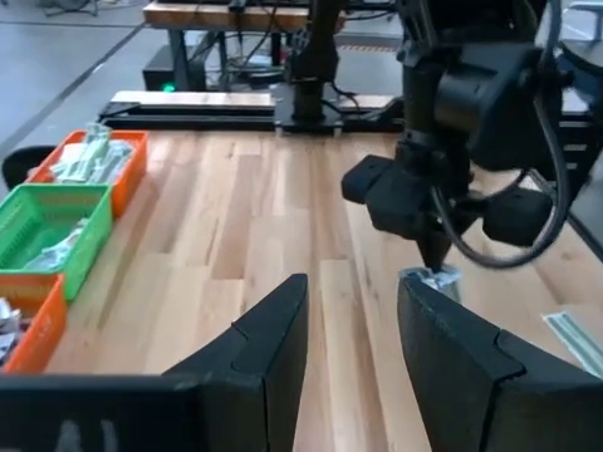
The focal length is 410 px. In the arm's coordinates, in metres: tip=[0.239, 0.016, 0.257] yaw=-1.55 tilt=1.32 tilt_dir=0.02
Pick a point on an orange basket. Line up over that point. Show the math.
Orange basket: pixel (33, 290)
Where the gripper would land: below the picture
Offset right in the picture ≈ -0.287 m
Offset up in the picture ≈ 0.204 m
Picture right, in the arm's axes = (cos(yaw), sin(yaw)) = (cos(-1.55), sin(-1.55)) = (0.021, -1.000)
Picture up, in the arm's axes = (-sin(yaw), cos(yaw)) = (1.000, 0.021)
Move = offset right × picture right + offset up × picture up = -0.287 × (0.021, -1.000) + 0.204 × (1.000, 0.021) = (0.198, 0.291) m
Goal = tip + move = (0.239, 0.016) + (0.198, 0.291) = (0.437, 0.307) m
Distance to move = √(0.198² + 0.291²) = 0.352 m
Lined up before the move (within 0.02 m)? 0.352 ≥ 0.02, so no
